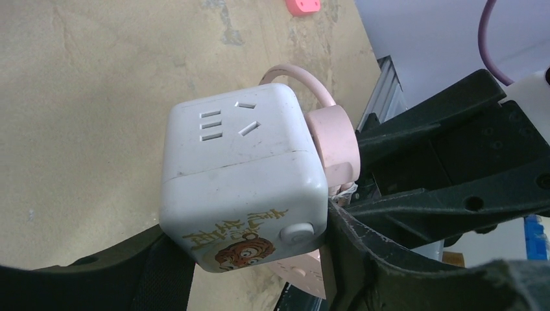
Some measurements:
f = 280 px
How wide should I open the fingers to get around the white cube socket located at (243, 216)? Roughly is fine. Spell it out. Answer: Fifty-five millimetres
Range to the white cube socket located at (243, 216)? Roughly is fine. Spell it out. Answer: Ninety-five millimetres
